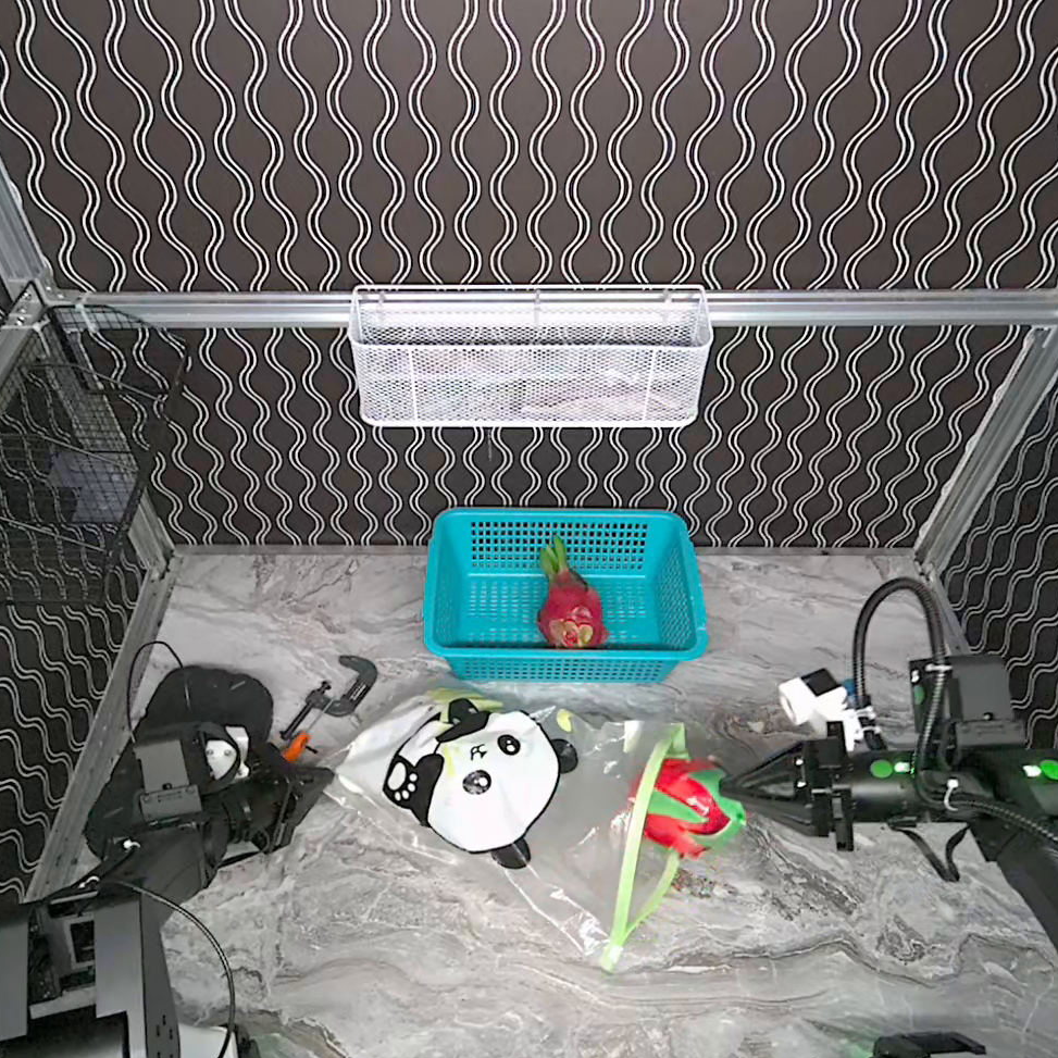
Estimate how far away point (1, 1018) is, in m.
0.44
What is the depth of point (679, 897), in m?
0.90
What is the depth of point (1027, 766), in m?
0.53
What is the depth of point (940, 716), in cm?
61.1
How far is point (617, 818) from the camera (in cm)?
74.7
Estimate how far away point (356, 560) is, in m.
1.22
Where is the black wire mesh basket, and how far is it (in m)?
(42, 473), 0.967 m
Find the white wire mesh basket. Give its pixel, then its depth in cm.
(585, 355), 103.6 cm
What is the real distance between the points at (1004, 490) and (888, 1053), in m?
0.78
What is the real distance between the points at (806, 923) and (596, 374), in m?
0.67
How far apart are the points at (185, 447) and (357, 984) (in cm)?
74.8
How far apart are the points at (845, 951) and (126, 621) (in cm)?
104.6
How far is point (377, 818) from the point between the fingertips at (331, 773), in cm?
7.3
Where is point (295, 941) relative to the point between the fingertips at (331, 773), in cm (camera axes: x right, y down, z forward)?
-2.9, 17.3, -4.4
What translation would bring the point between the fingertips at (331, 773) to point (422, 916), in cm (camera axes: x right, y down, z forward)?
10.6, 15.2, -2.7
